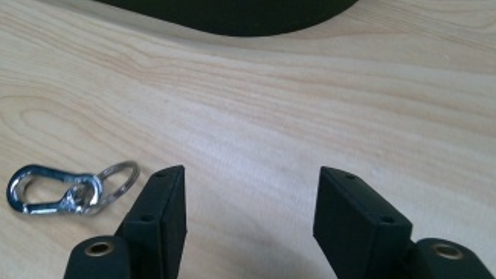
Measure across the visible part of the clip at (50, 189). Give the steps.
Actual span ~ 5.6 cm
Edges: (6, 192), (130, 186)
Span in the image = sqrt((130 - 6)**2 + (192 - 186)**2) = 124 px
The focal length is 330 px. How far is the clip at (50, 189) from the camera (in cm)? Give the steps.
Distance from the camera = focal length * actual span / span in the image = 330 * 5.6 / 124 = 14.9 cm
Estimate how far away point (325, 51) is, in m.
0.174
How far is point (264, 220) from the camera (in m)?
0.135
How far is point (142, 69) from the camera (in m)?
0.184
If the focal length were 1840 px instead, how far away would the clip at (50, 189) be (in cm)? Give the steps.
Distance from the camera = focal length * actual span / span in the image = 1840 * 5.6 / 124 = 83.1 cm
